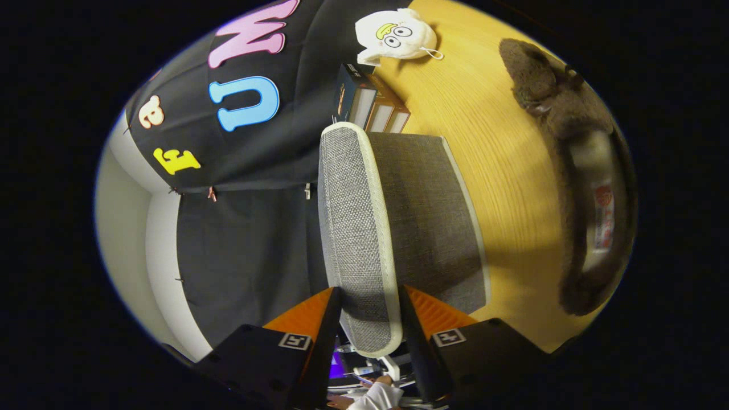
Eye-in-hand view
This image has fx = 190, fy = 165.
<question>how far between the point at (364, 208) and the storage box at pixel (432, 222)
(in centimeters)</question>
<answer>9.1 centimeters</answer>
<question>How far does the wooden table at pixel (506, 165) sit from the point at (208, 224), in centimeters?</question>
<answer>Roughly 143.4 centimeters.</answer>
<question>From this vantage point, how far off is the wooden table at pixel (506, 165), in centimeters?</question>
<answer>Looks like 16.4 centimeters.</answer>
